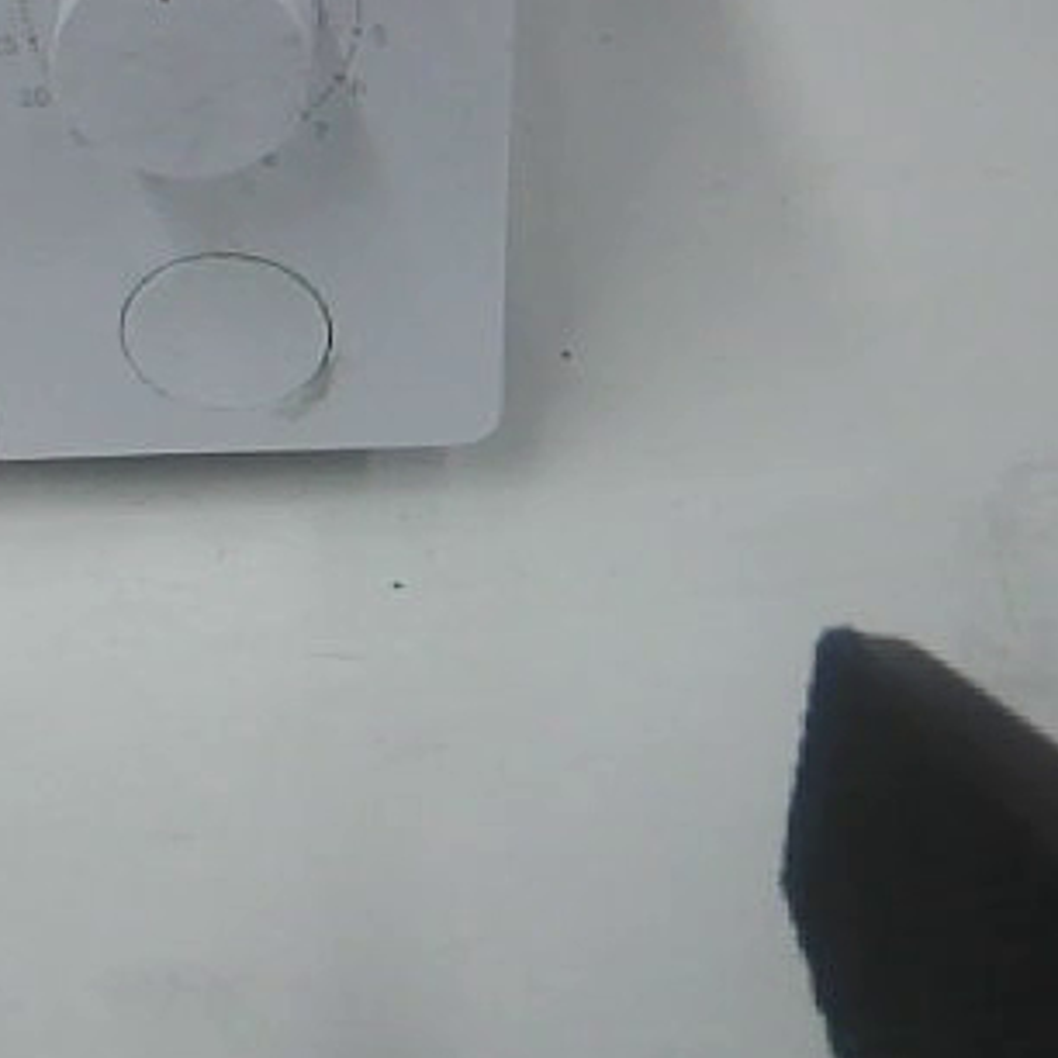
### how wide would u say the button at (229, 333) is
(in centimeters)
3.5 centimeters.

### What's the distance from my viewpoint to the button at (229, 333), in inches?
11.4 inches.

